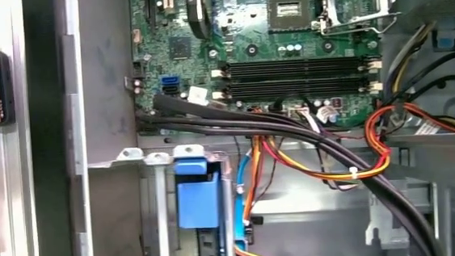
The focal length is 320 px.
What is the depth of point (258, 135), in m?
0.26
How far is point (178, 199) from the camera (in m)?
0.18
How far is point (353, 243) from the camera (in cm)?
33.6
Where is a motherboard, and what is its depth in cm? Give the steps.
Location: (228, 37)
Endpoints: (132, 40), (378, 40)
Span in the image = 378 - 132 = 246 px
Real span ≈ 24.3 cm
Distance from the camera = focal length × real span / span in the image = 320 × 24.3 / 246 = 31.6 cm
